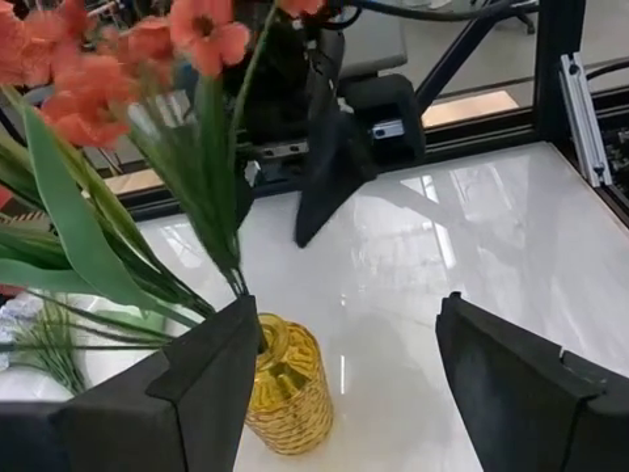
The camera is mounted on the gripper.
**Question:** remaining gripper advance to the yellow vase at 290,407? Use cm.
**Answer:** 11.7 centimetres

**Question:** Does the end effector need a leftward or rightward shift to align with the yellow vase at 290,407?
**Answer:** left

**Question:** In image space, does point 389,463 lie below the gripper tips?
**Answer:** yes

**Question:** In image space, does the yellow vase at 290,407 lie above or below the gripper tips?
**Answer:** below

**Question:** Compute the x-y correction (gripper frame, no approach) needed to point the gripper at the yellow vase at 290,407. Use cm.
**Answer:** left: 2.3 centimetres / down: 13.3 centimetres

